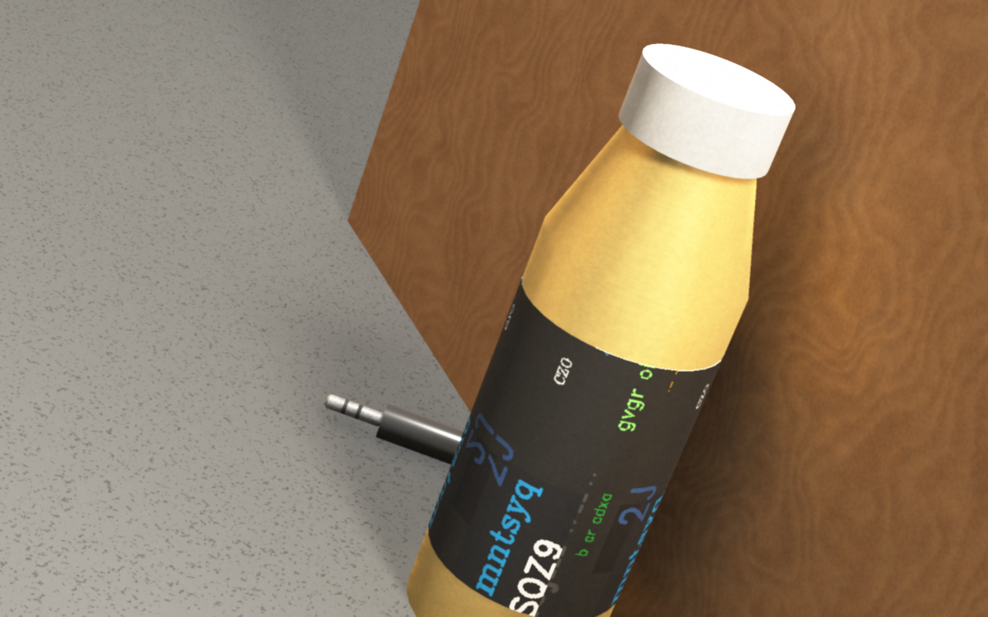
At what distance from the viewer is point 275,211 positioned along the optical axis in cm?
54.0

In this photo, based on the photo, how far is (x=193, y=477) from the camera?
15.74 inches

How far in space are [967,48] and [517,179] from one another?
15.9 cm

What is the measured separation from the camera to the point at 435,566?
14.80 inches

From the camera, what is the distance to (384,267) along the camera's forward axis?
525 millimetres

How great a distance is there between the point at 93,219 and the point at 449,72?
0.103 m

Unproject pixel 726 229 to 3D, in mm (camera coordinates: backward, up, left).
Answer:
(-341, 15, -43)

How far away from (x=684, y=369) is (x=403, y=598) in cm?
8.2

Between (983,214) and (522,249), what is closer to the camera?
(983,214)

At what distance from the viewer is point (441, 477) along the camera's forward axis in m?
0.435

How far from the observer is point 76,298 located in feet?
1.488

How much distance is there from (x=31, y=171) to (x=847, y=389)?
26.2cm

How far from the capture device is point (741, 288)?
0.349 metres

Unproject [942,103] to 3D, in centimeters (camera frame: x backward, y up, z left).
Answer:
(-32.6, 3.6, -7.9)

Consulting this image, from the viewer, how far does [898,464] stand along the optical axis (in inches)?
12.80

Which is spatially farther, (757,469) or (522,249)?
(522,249)

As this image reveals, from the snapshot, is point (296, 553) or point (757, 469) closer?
point (757, 469)
